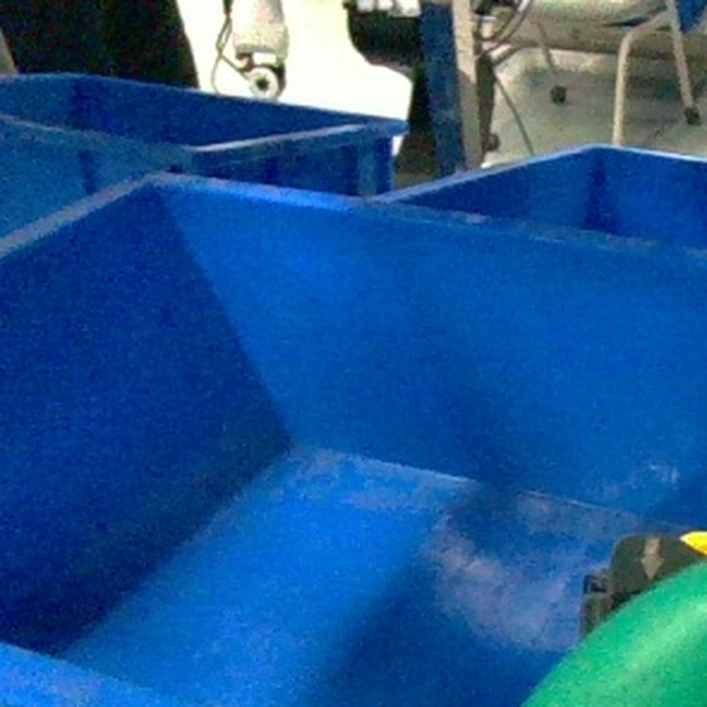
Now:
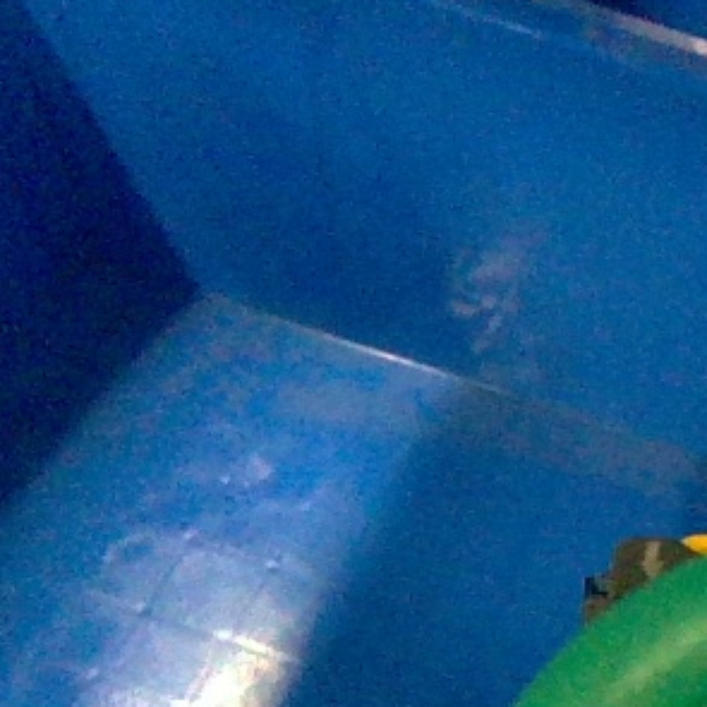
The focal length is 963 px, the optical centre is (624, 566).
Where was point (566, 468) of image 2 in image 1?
[541, 530]
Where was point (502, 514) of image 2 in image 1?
[492, 557]
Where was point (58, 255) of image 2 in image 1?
[202, 420]
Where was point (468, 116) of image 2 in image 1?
[456, 291]
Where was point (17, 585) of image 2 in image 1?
[160, 606]
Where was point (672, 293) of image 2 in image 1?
[597, 391]
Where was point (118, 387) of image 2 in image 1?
[234, 497]
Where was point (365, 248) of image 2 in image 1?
[399, 392]
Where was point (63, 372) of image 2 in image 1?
[199, 491]
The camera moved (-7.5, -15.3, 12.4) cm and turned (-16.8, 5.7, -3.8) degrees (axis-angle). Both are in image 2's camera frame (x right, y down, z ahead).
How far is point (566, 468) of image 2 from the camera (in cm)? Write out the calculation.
Same point in image 1: (541, 530)
Lens distortion: small
Corrected for the turn = (541, 530) rotated by (16.8, -5.7, 3.8) degrees = (448, 223)
Disparity in y = 223 - 468 = -245 px
Pixels from centre = 223 - 566 = -343 px
Depth = (focal length * move down - pixels from centre * move ahead) / disparity = (963 * (-15.3) - (-343) * 12.4) / (-245) = (-14733.9 - (-4253.2)) / (-245) = -10480.7 / (-245) = 42.8 cm
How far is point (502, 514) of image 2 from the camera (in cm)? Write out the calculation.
Same point in image 1: (492, 557)
Lens distortion: small
Corrected for the turn = (492, 557) rotated by (16.8, -5.7, 3.8) degrees = (394, 249)
Disparity in y = 249 - 514 = -265 px
Pixels from centre = 249 - 566 = -317 px
Depth = (focal length * move down - pixels from centre * move ahead) / disparity = (963 * (-15.3) - (-317) * 12.4) / (-265) = (-14733.9 - (-3930.8)) / (-265) = -10803.1 / (-265) = 40.8 cm
